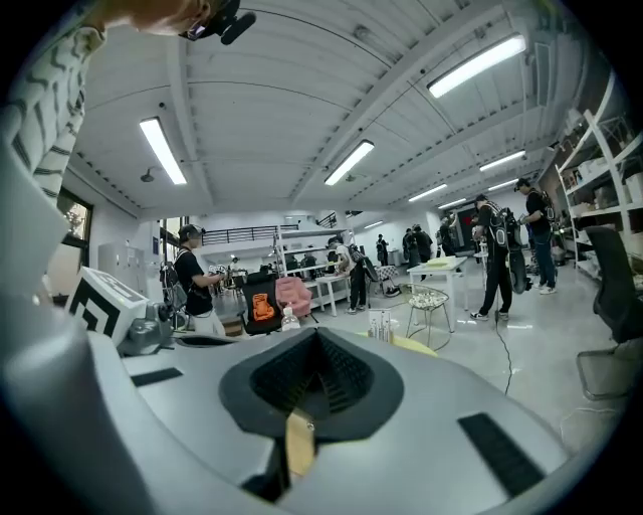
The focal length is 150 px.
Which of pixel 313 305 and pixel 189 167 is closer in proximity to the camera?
pixel 189 167

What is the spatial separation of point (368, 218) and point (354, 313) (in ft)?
11.571

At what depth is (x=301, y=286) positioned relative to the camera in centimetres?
295.6

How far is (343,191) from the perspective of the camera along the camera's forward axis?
400.2 cm

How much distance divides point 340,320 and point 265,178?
3.052m

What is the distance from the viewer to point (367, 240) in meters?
5.441

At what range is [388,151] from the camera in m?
2.408

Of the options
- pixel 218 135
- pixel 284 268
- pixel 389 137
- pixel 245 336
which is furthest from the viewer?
pixel 284 268

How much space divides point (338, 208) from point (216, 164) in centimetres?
327.6

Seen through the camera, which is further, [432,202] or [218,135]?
[432,202]

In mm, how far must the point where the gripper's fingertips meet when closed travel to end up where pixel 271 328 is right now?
1882

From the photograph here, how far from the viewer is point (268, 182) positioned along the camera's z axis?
2925 millimetres

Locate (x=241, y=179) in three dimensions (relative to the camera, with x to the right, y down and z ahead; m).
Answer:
(-1.529, -1.468, 2.573)

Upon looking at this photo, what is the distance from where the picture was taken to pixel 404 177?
3418 millimetres

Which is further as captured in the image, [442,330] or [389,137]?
[389,137]

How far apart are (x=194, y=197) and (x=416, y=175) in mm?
5357

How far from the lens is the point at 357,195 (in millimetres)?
4308

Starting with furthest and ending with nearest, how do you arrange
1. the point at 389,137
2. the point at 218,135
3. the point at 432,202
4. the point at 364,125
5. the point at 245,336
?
the point at 432,202 > the point at 245,336 > the point at 389,137 > the point at 364,125 > the point at 218,135

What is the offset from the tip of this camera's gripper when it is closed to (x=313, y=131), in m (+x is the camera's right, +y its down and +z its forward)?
(-0.087, -1.799, 1.683)

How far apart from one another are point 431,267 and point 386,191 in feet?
10.601

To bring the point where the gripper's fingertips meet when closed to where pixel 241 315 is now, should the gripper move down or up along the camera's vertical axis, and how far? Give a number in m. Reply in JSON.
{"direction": "down", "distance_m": 0.696}

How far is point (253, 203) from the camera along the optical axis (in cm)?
340.6

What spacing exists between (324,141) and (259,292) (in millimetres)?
2501

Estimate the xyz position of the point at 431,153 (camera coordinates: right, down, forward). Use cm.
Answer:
(220.2, -202.7, 228.4)

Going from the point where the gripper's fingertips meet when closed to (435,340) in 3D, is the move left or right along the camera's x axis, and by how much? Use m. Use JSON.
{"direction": "right", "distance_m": 1.295}

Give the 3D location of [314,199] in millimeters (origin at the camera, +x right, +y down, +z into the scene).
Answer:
(-160, -1571, 4131)

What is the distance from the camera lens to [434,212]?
169.76 inches
